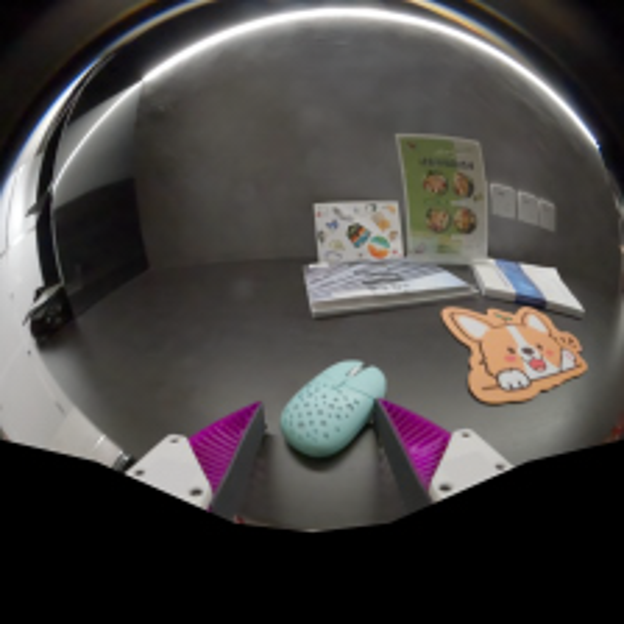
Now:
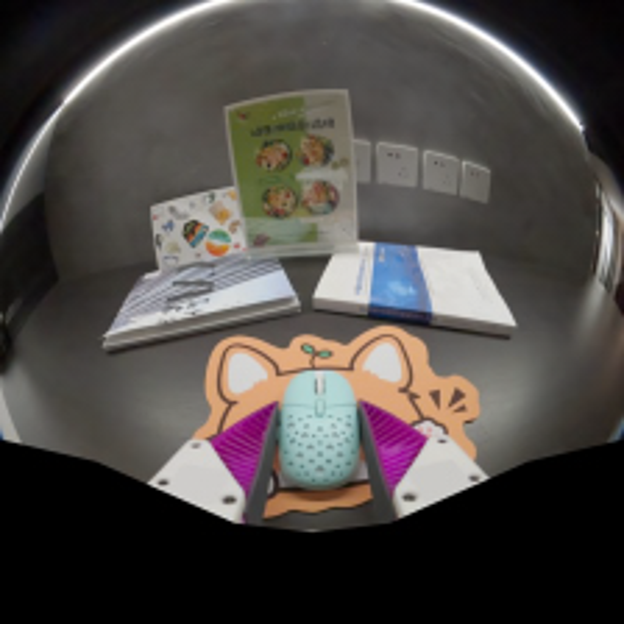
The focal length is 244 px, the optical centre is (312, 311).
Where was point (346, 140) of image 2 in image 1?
[481, 180]
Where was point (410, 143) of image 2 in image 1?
[509, 184]
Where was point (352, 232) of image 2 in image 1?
[483, 249]
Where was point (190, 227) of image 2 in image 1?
[354, 229]
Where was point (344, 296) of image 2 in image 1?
[501, 288]
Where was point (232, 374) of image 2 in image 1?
[467, 327]
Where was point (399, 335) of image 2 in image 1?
[536, 312]
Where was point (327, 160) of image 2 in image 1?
[470, 193]
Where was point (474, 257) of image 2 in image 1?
[553, 272]
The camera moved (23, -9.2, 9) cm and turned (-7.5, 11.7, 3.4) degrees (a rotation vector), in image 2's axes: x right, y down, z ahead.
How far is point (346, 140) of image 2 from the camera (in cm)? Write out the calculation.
In image 1: (481, 180)
Lens distortion: too large to triangulate
Depth ≈ 32.6 cm
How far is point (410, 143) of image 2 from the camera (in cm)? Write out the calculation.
In image 1: (509, 184)
Lens distortion: too large to triangulate
Depth ≈ 37.9 cm
